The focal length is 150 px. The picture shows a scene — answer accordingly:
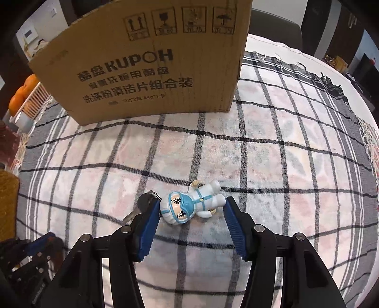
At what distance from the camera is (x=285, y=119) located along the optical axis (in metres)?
0.173

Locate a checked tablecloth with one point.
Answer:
(261, 147)

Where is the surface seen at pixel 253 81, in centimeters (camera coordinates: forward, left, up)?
(20.3, -10.4, 13.7)

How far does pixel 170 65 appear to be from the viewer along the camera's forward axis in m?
0.108

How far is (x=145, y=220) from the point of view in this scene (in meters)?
0.086

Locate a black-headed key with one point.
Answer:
[142, 206]

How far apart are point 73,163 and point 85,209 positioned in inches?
2.89

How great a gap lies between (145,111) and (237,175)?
0.133 meters

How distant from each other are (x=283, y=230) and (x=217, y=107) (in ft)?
0.529

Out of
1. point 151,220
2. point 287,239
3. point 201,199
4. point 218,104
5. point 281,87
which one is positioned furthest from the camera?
point 281,87

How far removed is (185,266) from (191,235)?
1.30 inches

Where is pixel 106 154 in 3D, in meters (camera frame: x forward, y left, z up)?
(0.162, 0.108, 0.011)

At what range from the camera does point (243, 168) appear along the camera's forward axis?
0.149m

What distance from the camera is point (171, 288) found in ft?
0.345

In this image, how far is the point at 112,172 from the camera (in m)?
0.153

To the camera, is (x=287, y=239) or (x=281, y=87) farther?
(x=281, y=87)

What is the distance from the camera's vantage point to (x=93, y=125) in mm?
181

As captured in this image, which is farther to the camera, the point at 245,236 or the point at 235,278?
the point at 235,278

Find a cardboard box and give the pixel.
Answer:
(147,61)

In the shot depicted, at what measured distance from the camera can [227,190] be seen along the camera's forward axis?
14.1 centimetres
